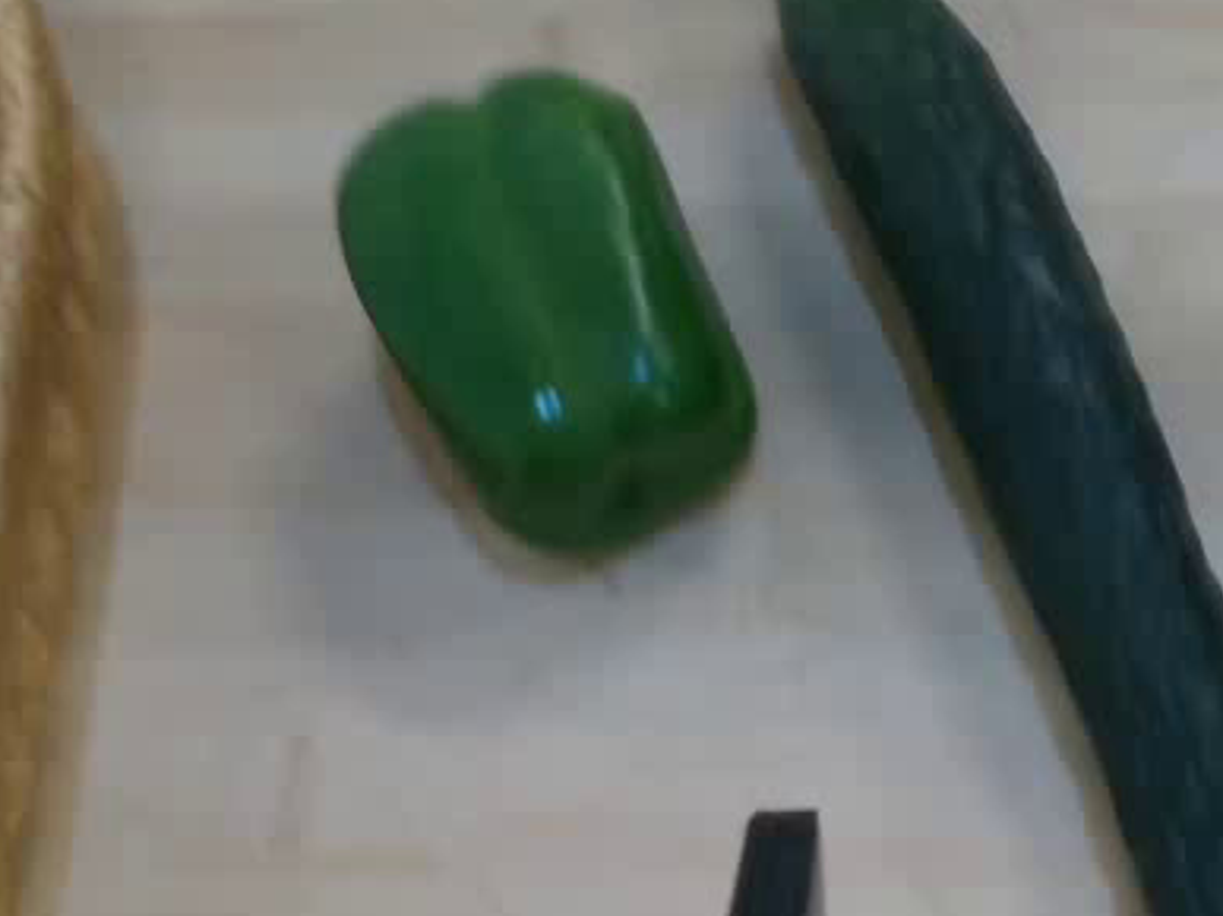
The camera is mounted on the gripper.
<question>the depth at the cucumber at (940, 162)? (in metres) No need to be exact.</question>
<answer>0.37 metres.</answer>
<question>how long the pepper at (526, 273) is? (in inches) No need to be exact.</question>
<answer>4 inches.</answer>
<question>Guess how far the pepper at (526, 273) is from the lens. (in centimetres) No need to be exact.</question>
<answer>36 centimetres.</answer>
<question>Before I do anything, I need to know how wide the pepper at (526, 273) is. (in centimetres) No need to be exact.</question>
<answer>6 centimetres.</answer>
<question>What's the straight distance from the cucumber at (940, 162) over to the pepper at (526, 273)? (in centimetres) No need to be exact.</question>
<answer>8 centimetres.</answer>
